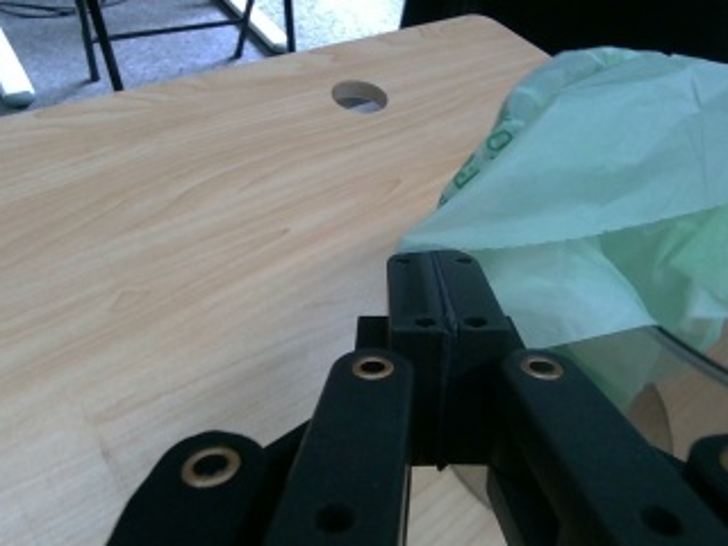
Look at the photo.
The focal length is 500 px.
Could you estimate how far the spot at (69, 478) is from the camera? 21.6 cm or so.
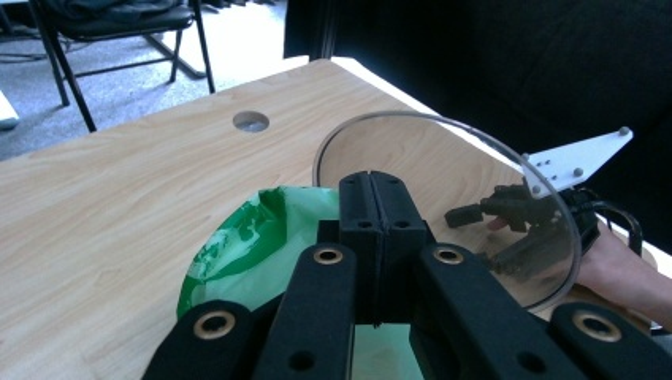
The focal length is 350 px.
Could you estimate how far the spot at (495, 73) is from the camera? 122.7 cm or so.
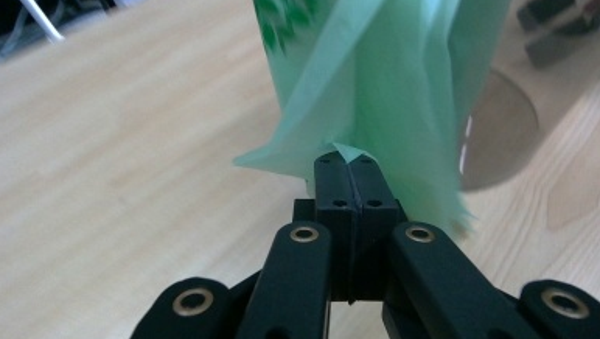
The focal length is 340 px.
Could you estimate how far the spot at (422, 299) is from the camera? 5.8 cm or so.
